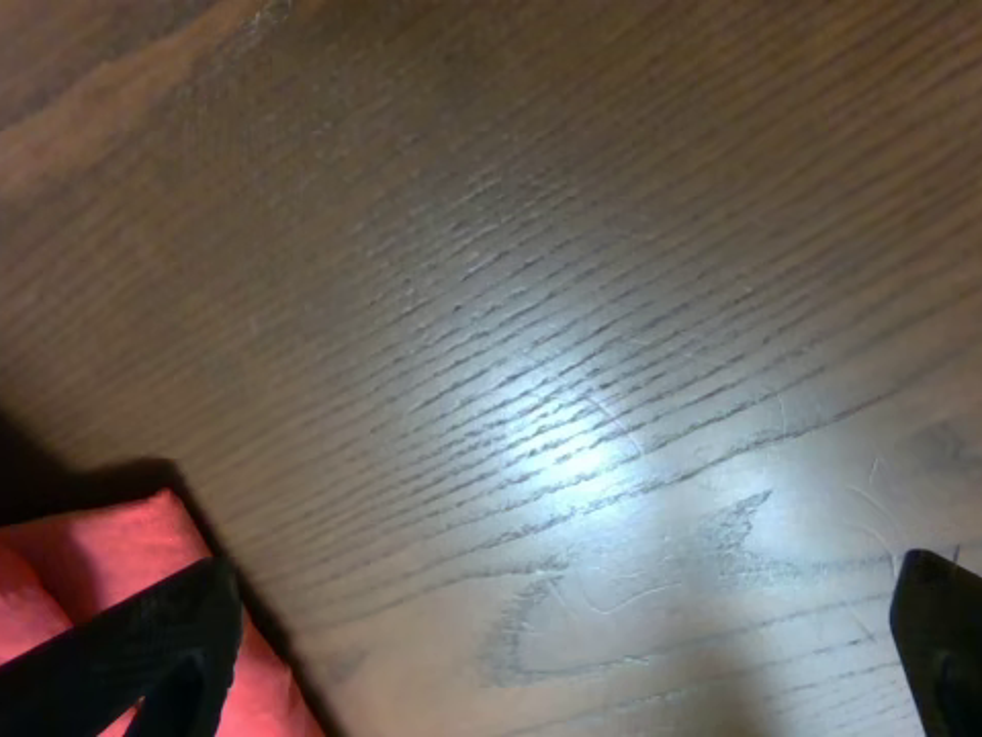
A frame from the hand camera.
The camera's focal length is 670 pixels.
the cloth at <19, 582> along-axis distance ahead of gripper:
8.2 cm
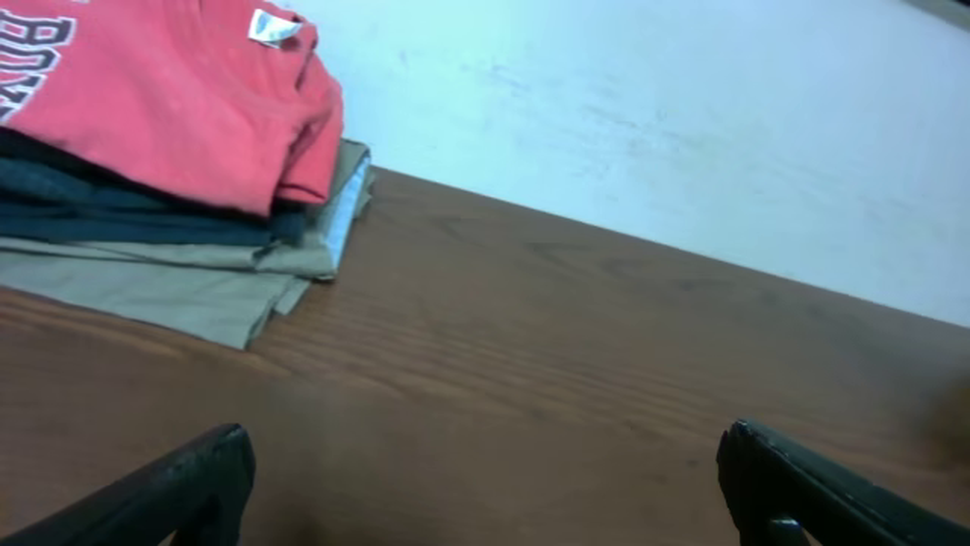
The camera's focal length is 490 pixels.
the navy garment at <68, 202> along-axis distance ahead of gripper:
22.8 cm
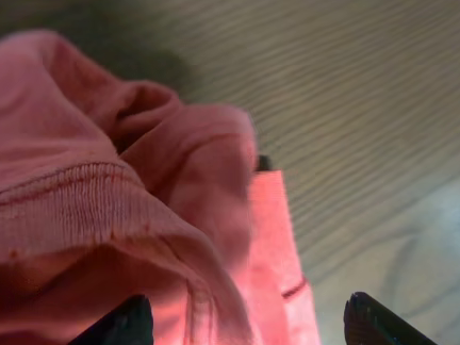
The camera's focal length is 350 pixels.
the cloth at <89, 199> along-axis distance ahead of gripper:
1.2 cm
